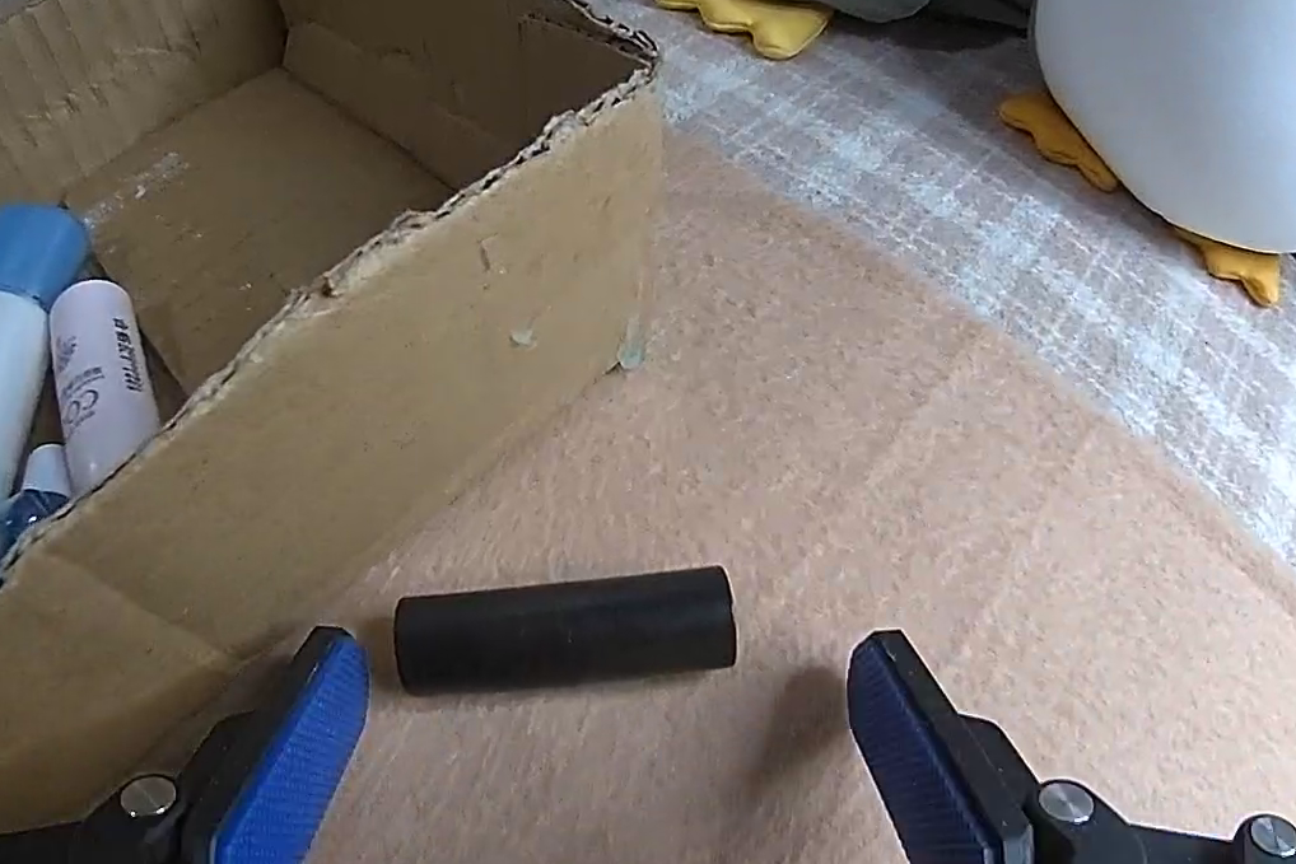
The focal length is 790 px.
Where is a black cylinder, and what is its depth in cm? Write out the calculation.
Pixel: (564, 630)
Endpoints: (393, 652), (734, 618)
Span in the image = √((734 − 393)² + (652 − 618)²) = 343 px
Real span ≈ 5.1 cm
Distance from the camera = focal length × real span / span in the image = 790 × 5.1 / 343 = 11.7 cm
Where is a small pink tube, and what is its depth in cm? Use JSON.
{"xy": [97, 377], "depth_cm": 12.5}
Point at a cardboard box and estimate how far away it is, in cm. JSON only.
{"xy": [395, 300], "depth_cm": 8.7}
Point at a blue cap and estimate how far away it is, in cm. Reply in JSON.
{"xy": [21, 251], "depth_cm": 13.7}
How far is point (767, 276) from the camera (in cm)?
16.8
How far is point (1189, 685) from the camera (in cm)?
11.8
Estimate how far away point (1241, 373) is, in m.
0.16
